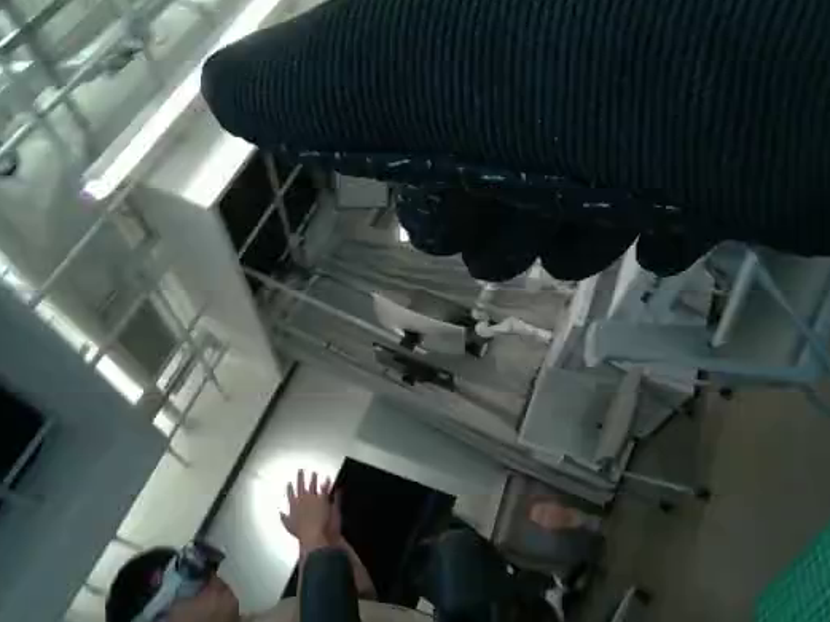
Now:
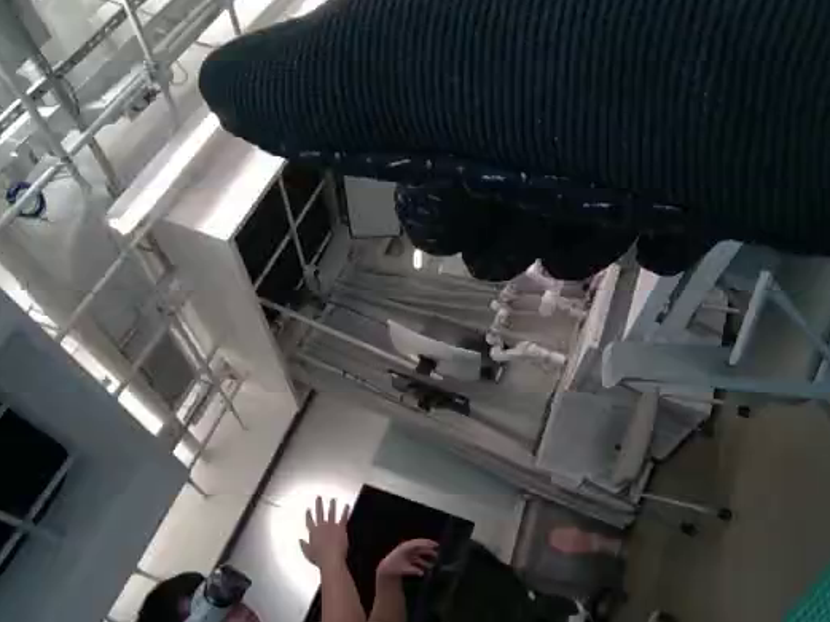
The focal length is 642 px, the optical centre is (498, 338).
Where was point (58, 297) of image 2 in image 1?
[33, 260]
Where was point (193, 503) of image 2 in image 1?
[173, 472]
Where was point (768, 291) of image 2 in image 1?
[754, 273]
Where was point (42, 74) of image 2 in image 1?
[15, 27]
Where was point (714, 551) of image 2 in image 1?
[692, 529]
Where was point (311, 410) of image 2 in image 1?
[294, 382]
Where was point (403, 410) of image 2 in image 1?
[387, 384]
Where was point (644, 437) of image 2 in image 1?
[626, 416]
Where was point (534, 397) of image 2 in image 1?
[519, 374]
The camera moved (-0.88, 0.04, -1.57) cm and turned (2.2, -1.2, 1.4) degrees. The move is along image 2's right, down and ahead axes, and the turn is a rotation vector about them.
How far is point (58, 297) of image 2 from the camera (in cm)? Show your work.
Same point in image 1: (33, 260)
Lens distortion: small
With the camera's turn undone = (33, 260) rotated by (-2.2, 1.2, -1.4) degrees = (53, 297)
Disparity in x = 53 - 58 = -5 px, too small to triangulate
Depth ≈ 264.8 cm
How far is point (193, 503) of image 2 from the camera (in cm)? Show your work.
Same point in image 1: (173, 472)
Lens distortion: small
With the camera's turn undone = (173, 472) rotated by (-2.2, 1.2, -1.4) degrees = (191, 504)
Disparity in x = 191 - 193 = -2 px, too small to triangulate
Depth ≈ 424.5 cm
